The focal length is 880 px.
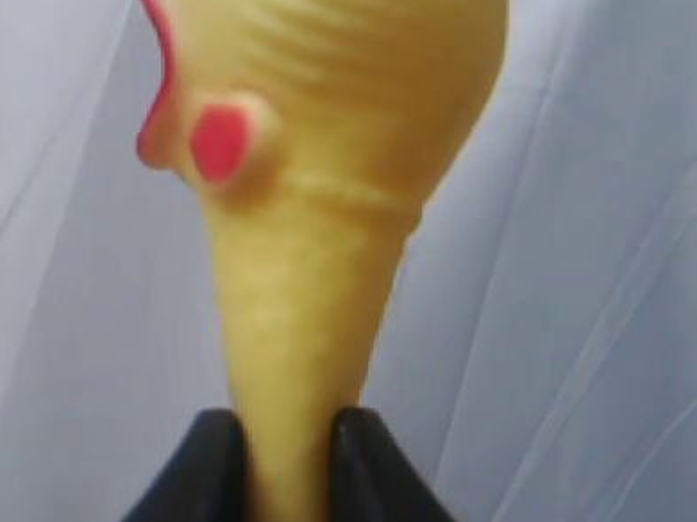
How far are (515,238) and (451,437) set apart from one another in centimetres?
12.4

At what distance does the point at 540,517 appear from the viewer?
54.2 cm

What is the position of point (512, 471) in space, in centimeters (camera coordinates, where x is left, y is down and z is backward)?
(-9.6, 12.4, -53.5)

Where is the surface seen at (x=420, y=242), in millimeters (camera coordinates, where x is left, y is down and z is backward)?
(-42, -11, -515)

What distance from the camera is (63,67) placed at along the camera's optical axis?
0.441 metres

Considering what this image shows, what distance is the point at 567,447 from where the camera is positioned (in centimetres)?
55.0

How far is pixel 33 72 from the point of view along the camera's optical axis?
435 mm

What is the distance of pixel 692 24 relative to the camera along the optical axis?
1.947ft

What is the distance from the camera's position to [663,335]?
0.579 meters

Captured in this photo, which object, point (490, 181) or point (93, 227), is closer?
point (93, 227)

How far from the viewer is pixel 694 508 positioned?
0.585 metres

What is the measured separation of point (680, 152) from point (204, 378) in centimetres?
34.1

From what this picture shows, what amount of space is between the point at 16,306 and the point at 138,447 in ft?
0.313

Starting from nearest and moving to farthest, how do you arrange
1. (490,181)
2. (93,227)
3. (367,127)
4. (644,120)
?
1. (367,127)
2. (93,227)
3. (490,181)
4. (644,120)

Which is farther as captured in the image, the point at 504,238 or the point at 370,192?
the point at 504,238

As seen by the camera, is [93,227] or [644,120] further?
[644,120]

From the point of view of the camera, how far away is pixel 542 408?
54.4 centimetres

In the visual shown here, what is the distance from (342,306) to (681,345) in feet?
1.707

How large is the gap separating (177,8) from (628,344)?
50.3 cm

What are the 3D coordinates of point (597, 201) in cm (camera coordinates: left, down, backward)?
(-15.4, -3.8, -56.3)

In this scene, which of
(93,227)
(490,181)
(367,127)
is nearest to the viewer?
(367,127)

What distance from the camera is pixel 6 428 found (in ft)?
1.402

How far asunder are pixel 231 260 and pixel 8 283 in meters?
0.352
